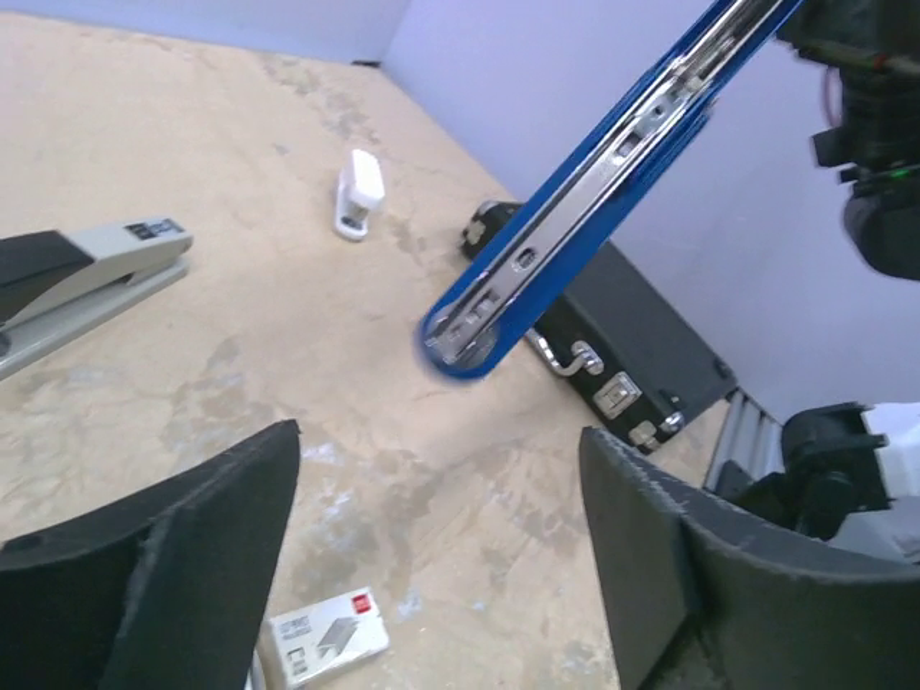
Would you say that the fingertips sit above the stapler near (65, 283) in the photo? No.
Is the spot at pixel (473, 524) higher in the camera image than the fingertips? No.
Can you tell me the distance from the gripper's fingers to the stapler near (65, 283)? 23.7 cm.
